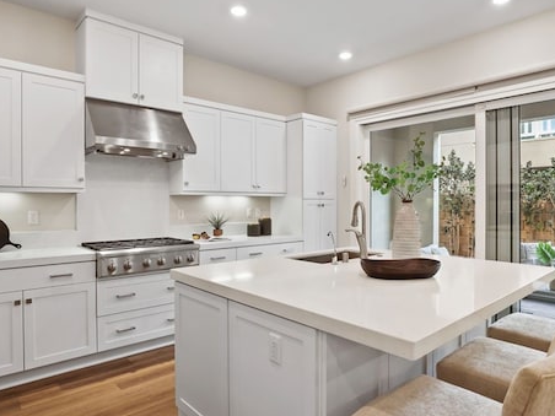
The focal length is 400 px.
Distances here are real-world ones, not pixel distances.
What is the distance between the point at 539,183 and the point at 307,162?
7.75ft

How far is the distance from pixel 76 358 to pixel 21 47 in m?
2.56

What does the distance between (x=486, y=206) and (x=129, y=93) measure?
3.48 m

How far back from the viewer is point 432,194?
13.9 feet

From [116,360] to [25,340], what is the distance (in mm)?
712

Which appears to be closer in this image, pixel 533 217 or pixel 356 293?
pixel 356 293

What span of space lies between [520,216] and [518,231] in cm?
14

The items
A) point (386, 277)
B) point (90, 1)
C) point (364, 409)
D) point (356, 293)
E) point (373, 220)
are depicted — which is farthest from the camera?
point (373, 220)

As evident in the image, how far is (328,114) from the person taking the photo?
17.1ft

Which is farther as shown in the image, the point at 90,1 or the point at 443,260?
the point at 90,1

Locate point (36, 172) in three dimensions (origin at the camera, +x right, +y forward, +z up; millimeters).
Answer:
(-1858, 3116, 275)

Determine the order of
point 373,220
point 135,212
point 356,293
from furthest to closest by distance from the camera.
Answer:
1. point 373,220
2. point 135,212
3. point 356,293

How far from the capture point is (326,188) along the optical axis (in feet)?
16.3

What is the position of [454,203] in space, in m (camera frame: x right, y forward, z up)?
(1.84, 4.07, 0.05)

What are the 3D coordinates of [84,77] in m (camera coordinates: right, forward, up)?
(-1.59, 3.32, 1.08)

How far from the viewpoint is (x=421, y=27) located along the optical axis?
362 cm

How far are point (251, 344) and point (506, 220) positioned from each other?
305 centimetres

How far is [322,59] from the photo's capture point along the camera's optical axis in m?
4.46

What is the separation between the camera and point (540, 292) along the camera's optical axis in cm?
349

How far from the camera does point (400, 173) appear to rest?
7.02 feet

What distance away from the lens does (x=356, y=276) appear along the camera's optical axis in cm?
202

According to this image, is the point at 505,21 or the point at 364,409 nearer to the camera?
the point at 364,409

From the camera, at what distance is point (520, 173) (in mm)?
3577
